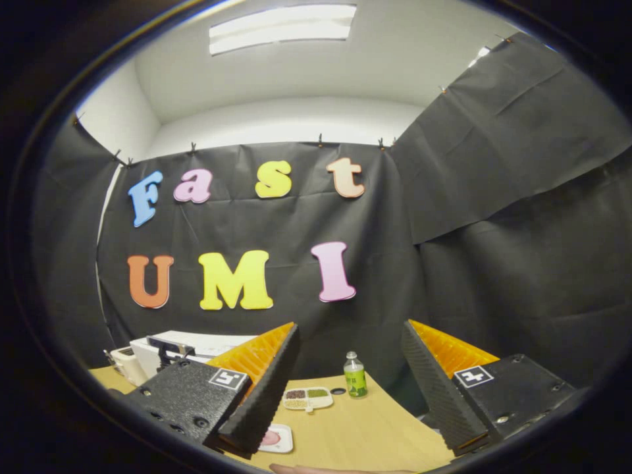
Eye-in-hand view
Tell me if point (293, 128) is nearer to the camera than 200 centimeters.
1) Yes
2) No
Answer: 1
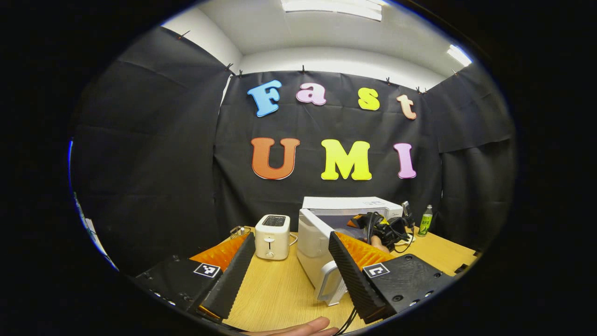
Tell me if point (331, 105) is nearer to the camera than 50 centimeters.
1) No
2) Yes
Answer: 1
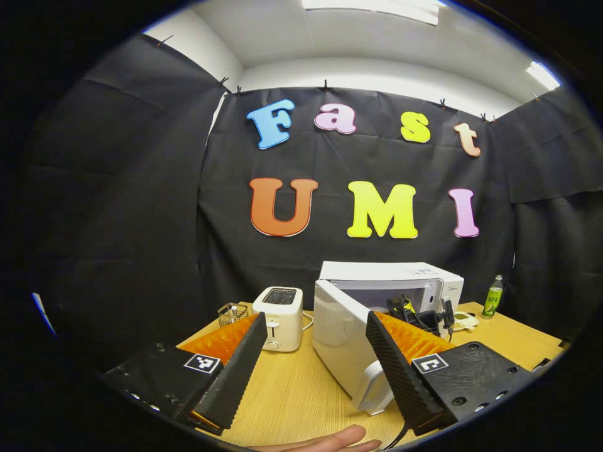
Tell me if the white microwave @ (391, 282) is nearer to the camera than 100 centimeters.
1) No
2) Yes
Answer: 2
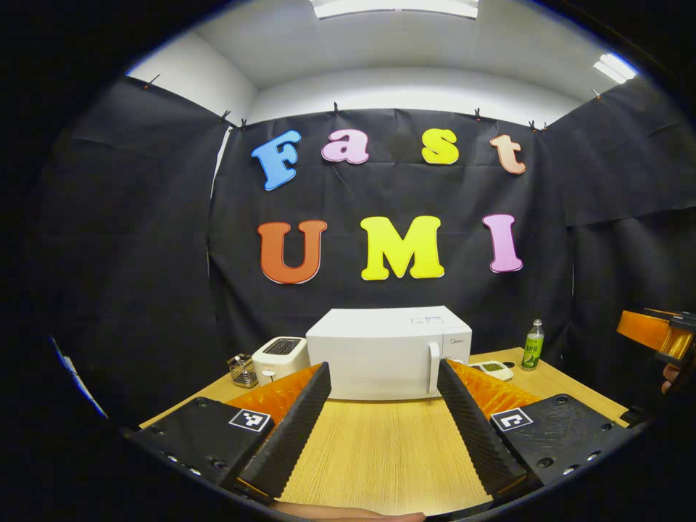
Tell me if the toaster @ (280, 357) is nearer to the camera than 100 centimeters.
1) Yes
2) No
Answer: 1
